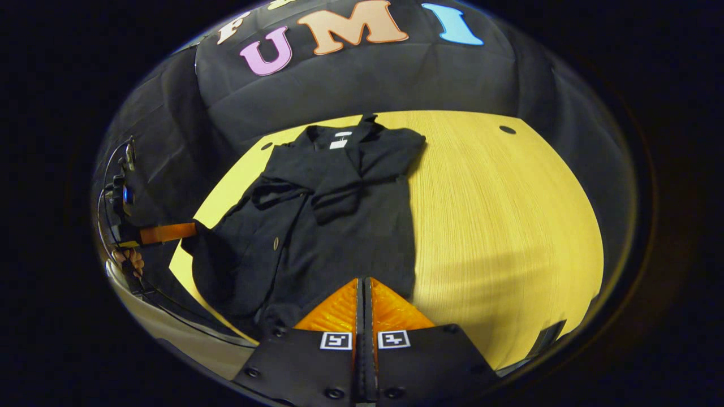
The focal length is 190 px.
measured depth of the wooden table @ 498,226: 19 cm
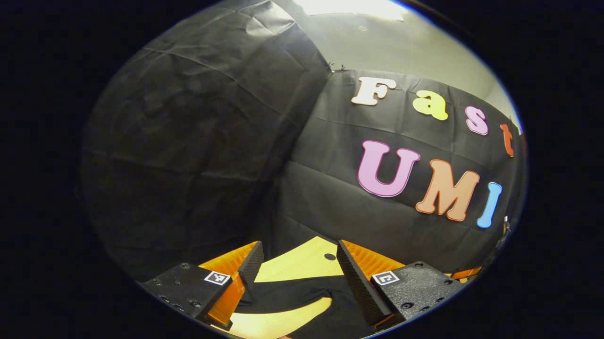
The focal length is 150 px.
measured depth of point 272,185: 86 cm
